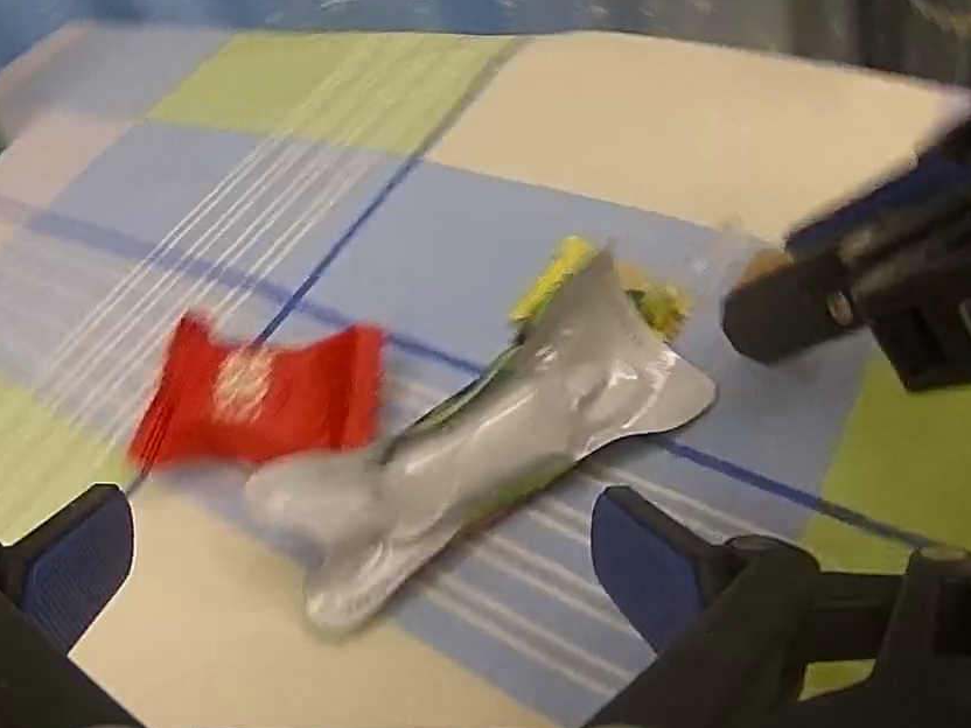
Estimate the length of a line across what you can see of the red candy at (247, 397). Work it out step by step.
True size ≈ 6.4 cm
Edge pixels: (152, 392), (380, 405)
Size in pixels = √((380 - 152)² + (405 - 392)²) = 228 px
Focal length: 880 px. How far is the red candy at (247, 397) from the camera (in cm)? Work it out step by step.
Distance from the camera = focal length · true size / size in pixels = 880 · 6.4 / 228 = 24.7 cm
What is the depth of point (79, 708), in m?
0.065
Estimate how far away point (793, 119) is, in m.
0.269
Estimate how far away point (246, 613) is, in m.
0.207
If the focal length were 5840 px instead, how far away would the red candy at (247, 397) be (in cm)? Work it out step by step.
Distance from the camera = focal length · true size / size in pixels = 5840 · 6.4 / 228 = 163.9 cm
